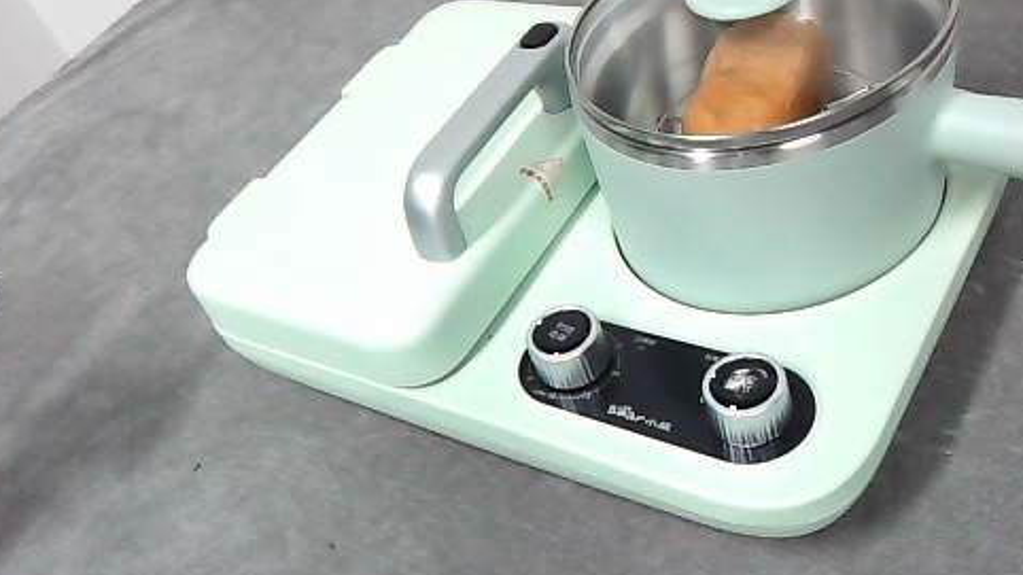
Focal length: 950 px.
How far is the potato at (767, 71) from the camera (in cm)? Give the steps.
Actual size ~ 5.3 cm
Endpoints: (698, 79), (829, 65)
Size in pixels = sqrt((829 - 698)**2 + (79 - 65)**2) = 132 px
Depth = focal length * actual size / size in pixels = 950 * 5.3 / 132 = 38.1 cm
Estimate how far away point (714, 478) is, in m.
0.370
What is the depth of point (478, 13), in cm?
55.6
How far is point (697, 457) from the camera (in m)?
0.376
